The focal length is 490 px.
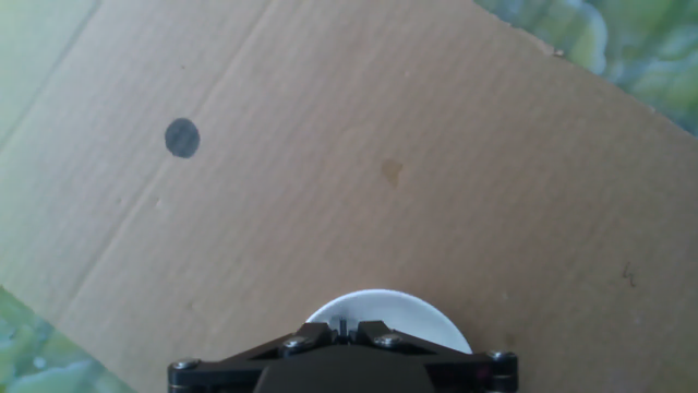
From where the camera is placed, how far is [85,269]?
0.286 metres

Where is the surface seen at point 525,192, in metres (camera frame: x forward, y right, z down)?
(0.266, 0.093, 0.000)

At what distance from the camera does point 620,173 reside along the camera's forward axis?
26.3 centimetres

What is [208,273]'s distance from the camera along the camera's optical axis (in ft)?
0.917

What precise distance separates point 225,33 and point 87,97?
90 millimetres

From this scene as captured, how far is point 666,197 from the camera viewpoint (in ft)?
0.857

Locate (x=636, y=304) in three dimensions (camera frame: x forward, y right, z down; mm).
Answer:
(258, 148, 58)

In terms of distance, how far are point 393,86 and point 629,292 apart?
166 millimetres

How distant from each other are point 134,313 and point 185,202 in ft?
0.229

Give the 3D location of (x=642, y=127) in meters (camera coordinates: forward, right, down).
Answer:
(0.265, 0.155, -0.035)

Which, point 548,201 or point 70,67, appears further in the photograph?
point 70,67

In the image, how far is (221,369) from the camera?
0.378 feet

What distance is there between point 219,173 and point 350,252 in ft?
0.287

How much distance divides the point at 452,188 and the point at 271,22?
139mm

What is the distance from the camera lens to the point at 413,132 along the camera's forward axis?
273mm

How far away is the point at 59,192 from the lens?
29.0cm

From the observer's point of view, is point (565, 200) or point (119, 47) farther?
point (119, 47)

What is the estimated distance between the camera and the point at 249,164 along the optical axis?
28.0 cm

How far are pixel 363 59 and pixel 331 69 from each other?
1.9 cm

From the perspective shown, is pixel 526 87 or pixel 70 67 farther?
pixel 70 67

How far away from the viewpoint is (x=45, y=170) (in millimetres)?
291
